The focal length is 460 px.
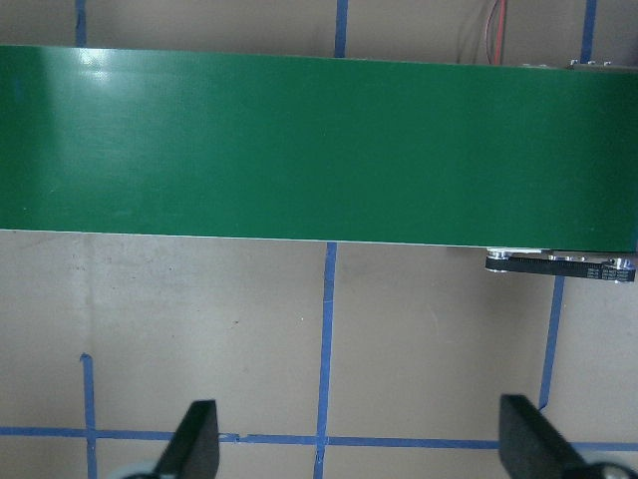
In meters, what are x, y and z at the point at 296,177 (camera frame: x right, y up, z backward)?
(-0.020, 0.052, -0.384)

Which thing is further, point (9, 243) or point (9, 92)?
point (9, 243)

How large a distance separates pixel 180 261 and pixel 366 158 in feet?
0.711

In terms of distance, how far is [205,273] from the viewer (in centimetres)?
47.0

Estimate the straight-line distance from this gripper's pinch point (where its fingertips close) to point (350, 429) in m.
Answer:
0.373

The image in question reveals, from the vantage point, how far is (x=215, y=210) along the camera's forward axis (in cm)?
38.6

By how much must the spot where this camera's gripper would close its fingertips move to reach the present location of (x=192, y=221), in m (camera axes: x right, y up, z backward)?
(-0.119, 0.073, -0.226)

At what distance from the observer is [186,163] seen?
38.0cm

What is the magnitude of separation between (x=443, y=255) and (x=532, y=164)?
0.420 feet

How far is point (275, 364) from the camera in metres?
0.488

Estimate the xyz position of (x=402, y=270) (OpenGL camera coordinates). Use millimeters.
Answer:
(83, -32, -475)

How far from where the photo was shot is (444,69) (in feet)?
1.227

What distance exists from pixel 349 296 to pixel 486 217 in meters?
0.160

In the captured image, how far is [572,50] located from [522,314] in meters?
0.266

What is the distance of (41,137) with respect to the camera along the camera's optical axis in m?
0.374

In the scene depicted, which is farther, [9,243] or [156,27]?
[9,243]

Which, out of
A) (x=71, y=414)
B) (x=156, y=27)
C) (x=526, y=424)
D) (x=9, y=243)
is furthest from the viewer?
(x=71, y=414)

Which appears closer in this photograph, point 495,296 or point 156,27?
point 156,27

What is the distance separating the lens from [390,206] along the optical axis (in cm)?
39.0

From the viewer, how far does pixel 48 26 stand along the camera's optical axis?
428 mm

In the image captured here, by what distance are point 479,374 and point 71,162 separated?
1.455ft

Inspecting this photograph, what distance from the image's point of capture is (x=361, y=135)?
1.250ft

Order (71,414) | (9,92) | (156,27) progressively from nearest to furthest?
1. (9,92)
2. (156,27)
3. (71,414)

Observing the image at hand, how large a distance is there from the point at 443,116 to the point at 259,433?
372 mm

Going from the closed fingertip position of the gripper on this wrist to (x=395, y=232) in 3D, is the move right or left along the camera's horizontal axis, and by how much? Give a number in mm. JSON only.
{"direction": "right", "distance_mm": 51}

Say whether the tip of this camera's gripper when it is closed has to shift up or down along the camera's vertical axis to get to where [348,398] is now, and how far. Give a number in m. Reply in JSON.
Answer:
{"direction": "down", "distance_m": 0.112}

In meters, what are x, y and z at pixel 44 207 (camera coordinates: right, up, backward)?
(-0.228, 0.027, -0.382)
